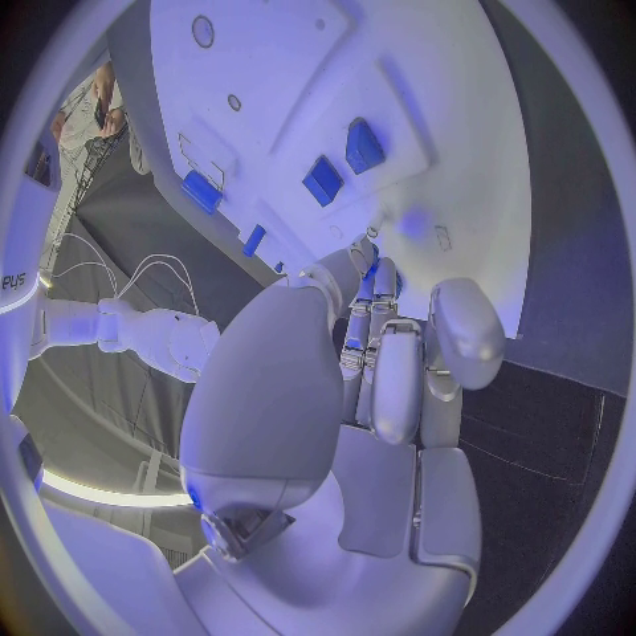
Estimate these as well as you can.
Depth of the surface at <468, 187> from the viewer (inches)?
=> 2.7
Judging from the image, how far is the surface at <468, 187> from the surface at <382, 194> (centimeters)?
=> 5.6
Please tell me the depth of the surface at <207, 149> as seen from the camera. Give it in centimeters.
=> 13.0
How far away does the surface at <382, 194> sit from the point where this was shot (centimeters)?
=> 10.8
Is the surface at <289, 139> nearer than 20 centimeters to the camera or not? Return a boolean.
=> true
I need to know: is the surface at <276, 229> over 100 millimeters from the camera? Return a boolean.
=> true
